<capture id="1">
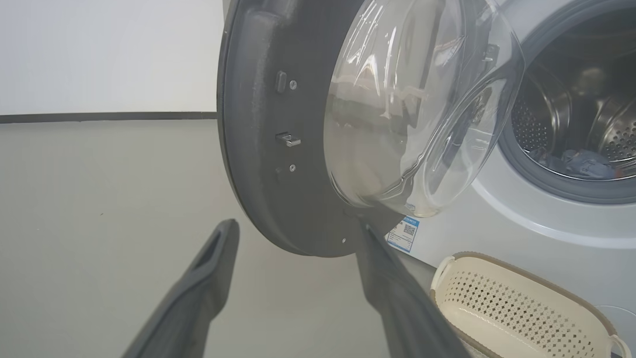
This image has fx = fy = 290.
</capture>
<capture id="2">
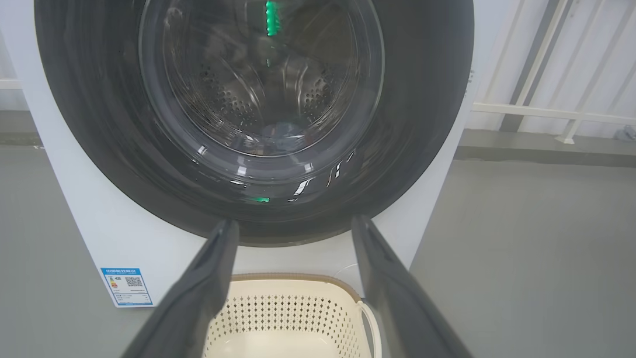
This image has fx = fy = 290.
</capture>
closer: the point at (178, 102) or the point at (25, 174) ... the point at (178, 102)
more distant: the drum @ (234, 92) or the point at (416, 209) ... the point at (416, 209)
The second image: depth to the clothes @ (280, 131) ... 42.2 cm
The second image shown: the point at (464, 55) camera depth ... 32.2 cm
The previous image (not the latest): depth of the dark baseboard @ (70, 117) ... 134.2 cm
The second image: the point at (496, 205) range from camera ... 102.8 cm
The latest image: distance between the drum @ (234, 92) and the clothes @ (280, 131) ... 8.4 cm
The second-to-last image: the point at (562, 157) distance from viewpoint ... 62.3 cm
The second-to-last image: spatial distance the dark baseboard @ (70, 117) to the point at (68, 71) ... 23.7 cm
